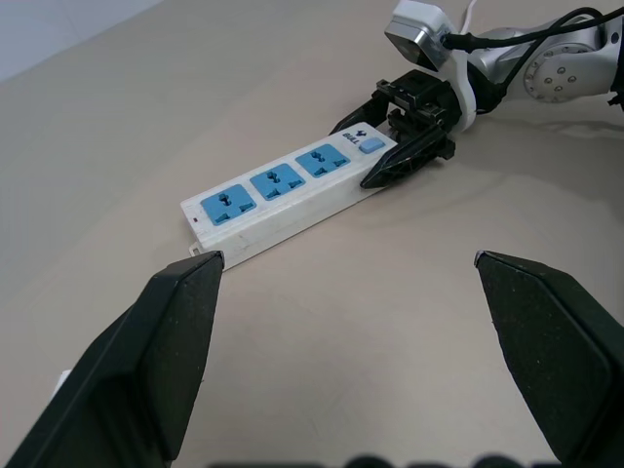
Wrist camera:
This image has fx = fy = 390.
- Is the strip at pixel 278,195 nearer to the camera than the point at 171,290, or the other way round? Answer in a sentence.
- Between the point at 171,290 and the strip at pixel 278,195, the one that comes first in depth is the point at 171,290.
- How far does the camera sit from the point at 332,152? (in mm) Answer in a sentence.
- In this image, the depth of the point at 332,152 is roughly 321 mm.
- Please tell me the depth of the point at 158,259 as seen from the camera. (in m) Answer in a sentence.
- In camera coordinates, the point at 158,259 has a depth of 0.304 m.
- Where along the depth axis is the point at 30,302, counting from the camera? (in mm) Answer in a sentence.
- Seen from the camera, the point at 30,302 lies at a depth of 289 mm.
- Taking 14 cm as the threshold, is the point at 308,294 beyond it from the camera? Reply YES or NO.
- YES
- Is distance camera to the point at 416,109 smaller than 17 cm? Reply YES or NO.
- NO
